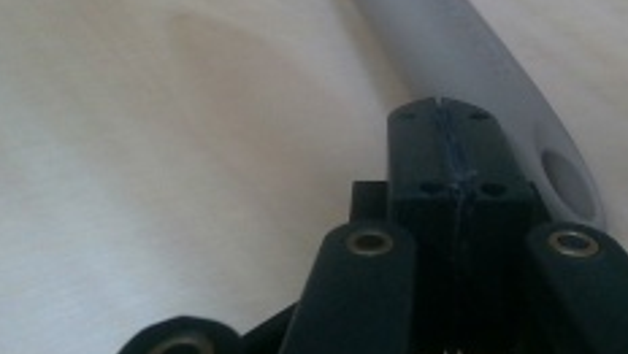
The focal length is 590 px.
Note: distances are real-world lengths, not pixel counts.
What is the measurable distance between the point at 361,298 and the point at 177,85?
0.285 ft

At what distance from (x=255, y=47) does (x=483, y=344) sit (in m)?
0.085

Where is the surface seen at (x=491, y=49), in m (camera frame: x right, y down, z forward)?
(0.033, -0.024, 0.106)

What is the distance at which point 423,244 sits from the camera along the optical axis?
7.7 cm

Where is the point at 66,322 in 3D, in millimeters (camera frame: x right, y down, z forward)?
(-46, 27, 119)

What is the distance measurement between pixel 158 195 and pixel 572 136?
0.085 metres

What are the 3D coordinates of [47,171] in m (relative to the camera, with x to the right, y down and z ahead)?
(-0.056, -0.001, 0.132)

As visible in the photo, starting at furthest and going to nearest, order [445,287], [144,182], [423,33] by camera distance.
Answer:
[144,182]
[423,33]
[445,287]

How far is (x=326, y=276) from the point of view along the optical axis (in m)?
0.067

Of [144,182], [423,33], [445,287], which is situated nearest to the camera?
[445,287]

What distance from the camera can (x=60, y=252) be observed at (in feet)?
0.408

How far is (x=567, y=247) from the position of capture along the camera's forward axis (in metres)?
0.072

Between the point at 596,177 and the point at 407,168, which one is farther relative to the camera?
the point at 596,177

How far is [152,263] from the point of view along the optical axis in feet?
0.396

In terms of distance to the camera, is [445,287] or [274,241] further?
[274,241]

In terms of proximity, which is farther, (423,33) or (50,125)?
(50,125)

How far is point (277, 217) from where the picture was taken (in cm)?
12.0

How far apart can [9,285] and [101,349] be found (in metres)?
0.024

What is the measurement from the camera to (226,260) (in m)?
0.119

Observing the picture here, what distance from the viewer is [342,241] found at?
73mm

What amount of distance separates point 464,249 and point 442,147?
0.055ft

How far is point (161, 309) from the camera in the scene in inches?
4.61

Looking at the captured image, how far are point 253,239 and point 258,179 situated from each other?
1.2 cm
